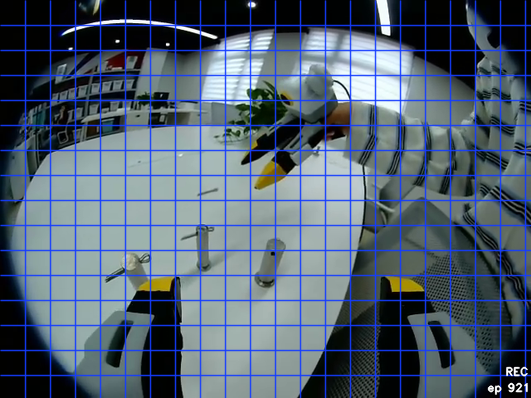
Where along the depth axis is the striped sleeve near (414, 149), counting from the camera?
The distance between the lens and the striped sleeve near (414, 149) is 202 millimetres.
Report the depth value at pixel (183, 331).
The camera sees pixel (183, 331) at a depth of 119 millimetres.
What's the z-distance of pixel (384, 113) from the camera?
The distance between the camera and pixel (384, 113) comes out to 208 millimetres.
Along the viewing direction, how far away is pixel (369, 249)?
Measured from the camera, pixel (369, 249) is 306 millimetres away.
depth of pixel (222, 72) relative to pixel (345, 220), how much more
In this image, pixel (222, 72) is behind pixel (345, 220) by roughly 2497 millimetres.
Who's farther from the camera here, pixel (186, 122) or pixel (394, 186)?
Comparing pixel (394, 186) and pixel (186, 122), the more distant object is pixel (186, 122).
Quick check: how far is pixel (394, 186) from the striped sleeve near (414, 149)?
A straight line from pixel (394, 186) to the striped sleeve near (414, 149) would be 1214 millimetres long.
